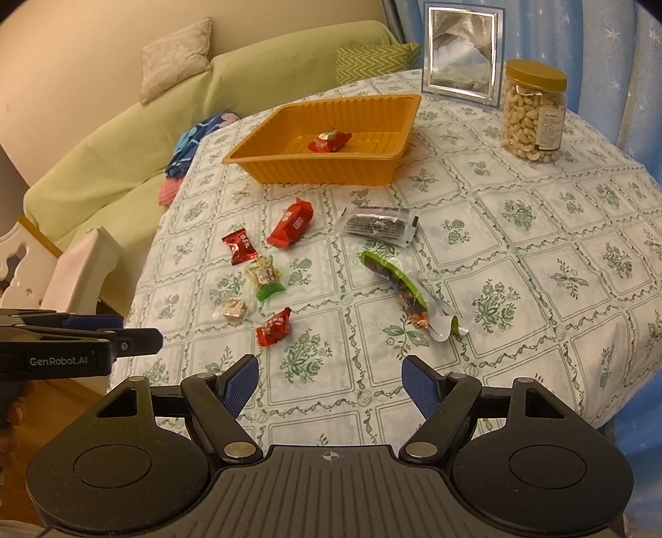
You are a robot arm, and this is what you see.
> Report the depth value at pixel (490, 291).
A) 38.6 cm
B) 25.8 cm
B
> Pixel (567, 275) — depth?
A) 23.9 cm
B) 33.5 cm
A
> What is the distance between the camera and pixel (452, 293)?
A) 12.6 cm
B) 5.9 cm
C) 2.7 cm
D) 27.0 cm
D
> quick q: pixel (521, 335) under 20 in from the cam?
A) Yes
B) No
A
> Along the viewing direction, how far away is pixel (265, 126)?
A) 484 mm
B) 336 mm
A
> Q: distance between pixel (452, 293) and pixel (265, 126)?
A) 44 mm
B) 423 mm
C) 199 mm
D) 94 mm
B
